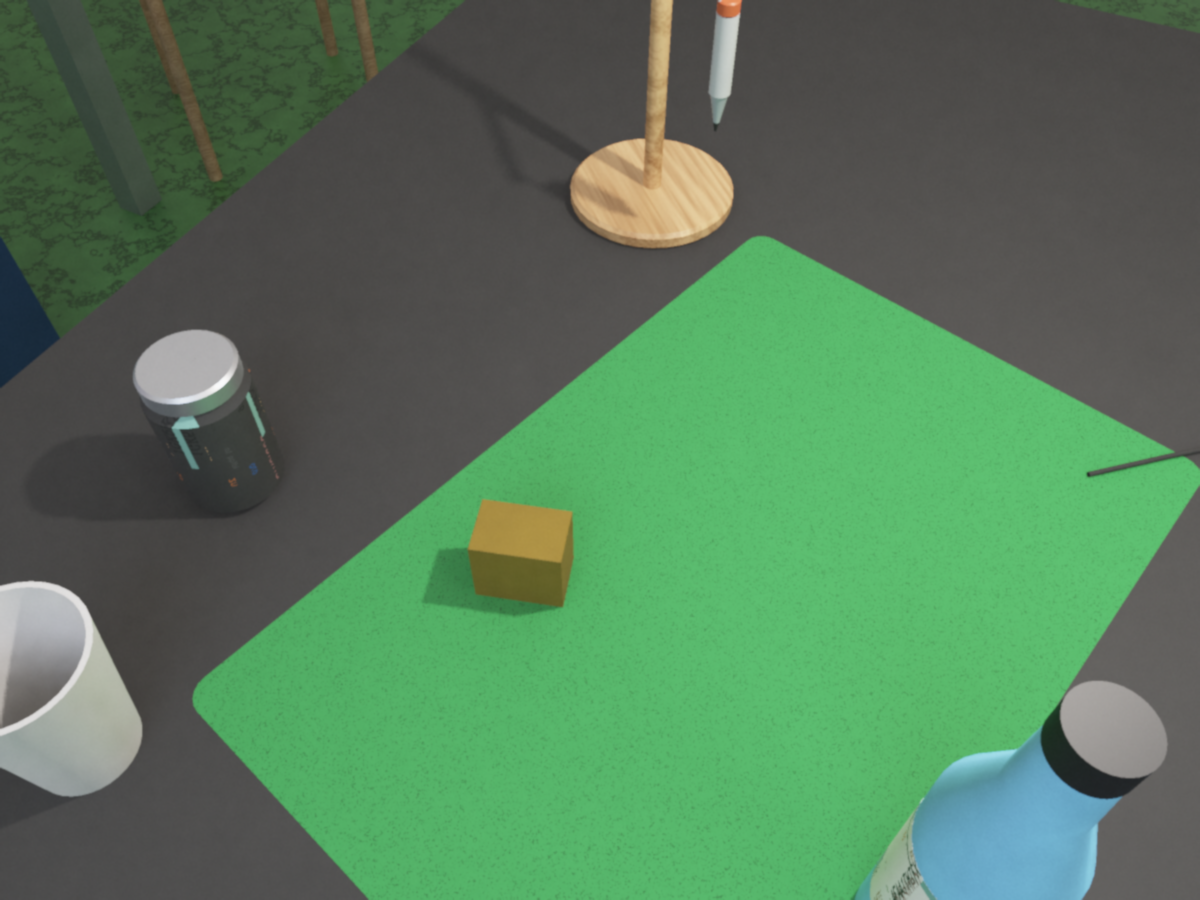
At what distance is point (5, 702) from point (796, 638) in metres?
0.417

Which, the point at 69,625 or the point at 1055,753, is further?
the point at 69,625

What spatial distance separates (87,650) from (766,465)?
1.314ft

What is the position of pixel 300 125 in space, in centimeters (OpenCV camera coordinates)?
(-68.8, -74.6, 229.5)

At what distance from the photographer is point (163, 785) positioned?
51.5 centimetres

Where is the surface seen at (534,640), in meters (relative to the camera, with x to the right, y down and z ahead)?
(-0.037, 0.108, 0.568)

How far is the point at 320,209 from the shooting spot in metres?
0.811

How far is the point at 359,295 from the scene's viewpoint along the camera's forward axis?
2.452 feet

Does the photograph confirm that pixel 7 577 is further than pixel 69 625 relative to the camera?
Yes

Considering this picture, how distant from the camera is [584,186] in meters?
0.809

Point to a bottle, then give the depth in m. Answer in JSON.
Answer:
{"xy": [1025, 807], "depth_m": 0.323}

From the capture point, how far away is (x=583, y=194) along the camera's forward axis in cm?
80.3

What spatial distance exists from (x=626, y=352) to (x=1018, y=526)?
283 millimetres

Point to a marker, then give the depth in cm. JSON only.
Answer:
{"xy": [723, 55], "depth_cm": 62.7}

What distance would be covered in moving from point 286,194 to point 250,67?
6.163 ft

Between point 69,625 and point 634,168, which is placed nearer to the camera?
point 69,625

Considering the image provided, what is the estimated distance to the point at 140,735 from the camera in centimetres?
52.9

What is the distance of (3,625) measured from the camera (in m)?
0.485

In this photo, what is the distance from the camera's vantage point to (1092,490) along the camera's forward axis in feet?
2.087
